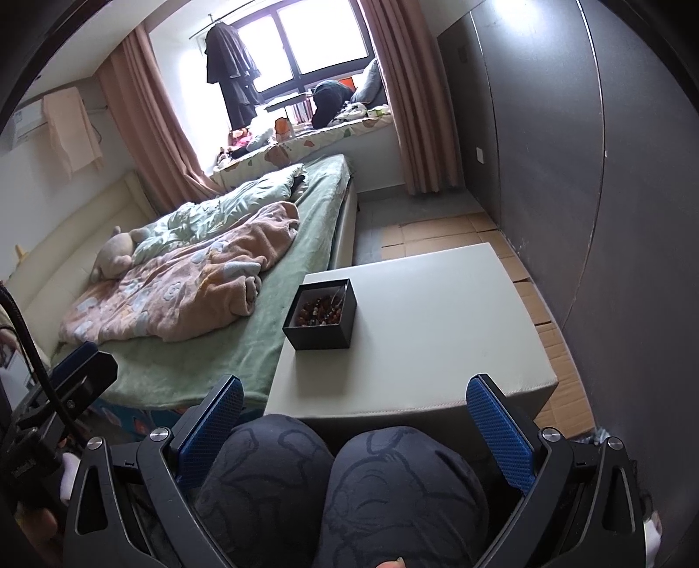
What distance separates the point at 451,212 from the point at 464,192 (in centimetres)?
33.1

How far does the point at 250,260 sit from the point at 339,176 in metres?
0.857

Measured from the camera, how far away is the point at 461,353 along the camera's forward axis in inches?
14.49

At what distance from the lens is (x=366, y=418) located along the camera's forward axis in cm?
33.9

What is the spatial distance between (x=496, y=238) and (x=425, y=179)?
28.40 inches

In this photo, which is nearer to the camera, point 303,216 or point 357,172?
point 303,216

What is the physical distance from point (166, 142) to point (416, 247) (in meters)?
2.059

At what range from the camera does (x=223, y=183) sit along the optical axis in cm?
187.8

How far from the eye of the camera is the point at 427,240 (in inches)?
54.87

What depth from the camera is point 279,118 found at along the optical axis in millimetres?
1635

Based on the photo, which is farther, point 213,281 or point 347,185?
point 347,185

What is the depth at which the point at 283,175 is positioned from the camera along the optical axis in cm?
110.2

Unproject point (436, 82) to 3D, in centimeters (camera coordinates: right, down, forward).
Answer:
(51.4, -135.9, 120.7)

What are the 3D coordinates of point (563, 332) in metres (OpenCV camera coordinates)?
(0.743, 0.111, 0.737)

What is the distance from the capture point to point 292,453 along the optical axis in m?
0.250

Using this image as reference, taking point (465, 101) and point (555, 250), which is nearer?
point (555, 250)

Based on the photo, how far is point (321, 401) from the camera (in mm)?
373
